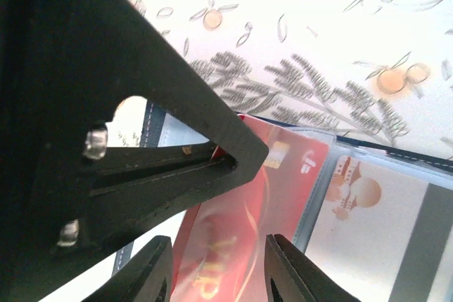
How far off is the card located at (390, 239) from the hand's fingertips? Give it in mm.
I estimate 81 mm.
